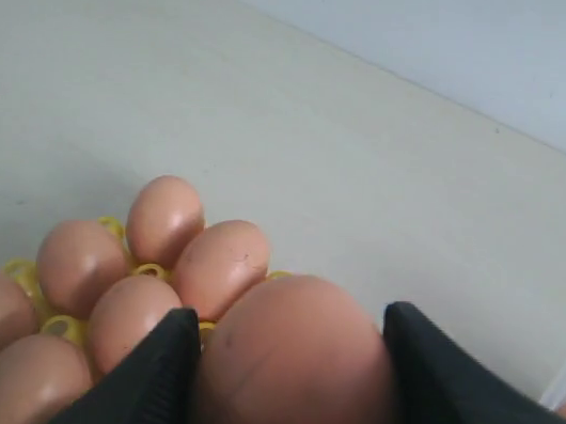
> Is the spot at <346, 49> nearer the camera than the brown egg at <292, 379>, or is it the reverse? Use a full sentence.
Out of the spot at <346, 49> and the brown egg at <292, 379>, closest to the camera is the brown egg at <292, 379>.
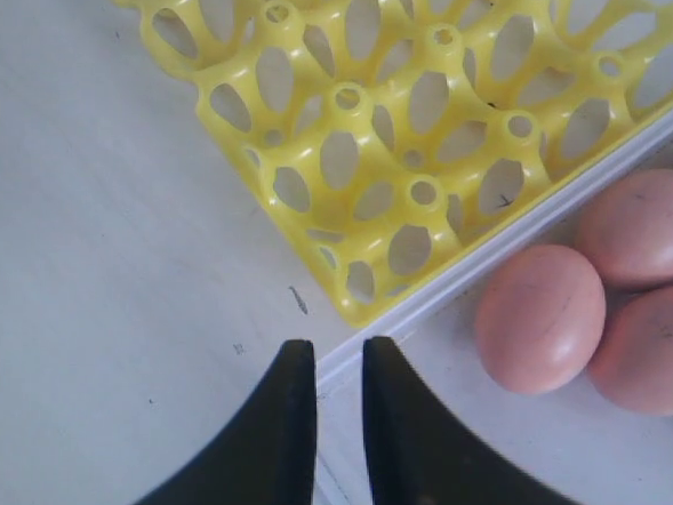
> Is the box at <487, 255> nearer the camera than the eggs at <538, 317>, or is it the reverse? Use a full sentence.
Out of the box at <487, 255> and the eggs at <538, 317>, closest to the camera is the eggs.
